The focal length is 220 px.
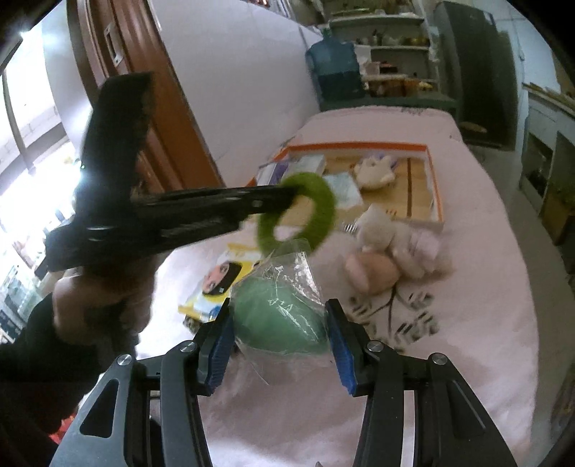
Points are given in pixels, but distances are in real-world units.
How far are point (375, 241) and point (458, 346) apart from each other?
124mm

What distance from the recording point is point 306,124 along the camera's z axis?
716mm

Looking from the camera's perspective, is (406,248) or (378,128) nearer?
(406,248)

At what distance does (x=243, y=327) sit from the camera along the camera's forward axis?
10.4cm

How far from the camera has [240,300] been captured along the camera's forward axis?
109mm

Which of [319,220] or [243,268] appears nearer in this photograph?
[319,220]

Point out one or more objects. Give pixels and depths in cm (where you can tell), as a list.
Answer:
- pink round cushion (374, 269): 18.4 cm
- white plush toy (388, 230): 18.3 cm
- clear plastic bag (280, 323)

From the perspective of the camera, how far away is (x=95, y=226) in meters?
0.069

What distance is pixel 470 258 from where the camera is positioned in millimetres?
179

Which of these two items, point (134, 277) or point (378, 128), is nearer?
point (134, 277)

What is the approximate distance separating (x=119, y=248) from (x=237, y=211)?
0.065 metres

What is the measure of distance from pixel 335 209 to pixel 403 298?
0.110 m

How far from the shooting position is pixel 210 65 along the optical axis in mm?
357

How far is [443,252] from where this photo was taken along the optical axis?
171 mm

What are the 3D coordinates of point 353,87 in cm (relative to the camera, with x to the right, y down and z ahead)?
(39.5, -89.5, 97.9)

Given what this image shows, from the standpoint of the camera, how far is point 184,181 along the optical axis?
37.2 cm

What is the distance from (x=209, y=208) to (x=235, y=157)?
43.0 cm

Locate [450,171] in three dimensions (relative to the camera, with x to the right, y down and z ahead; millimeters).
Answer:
(298, -134, 300)
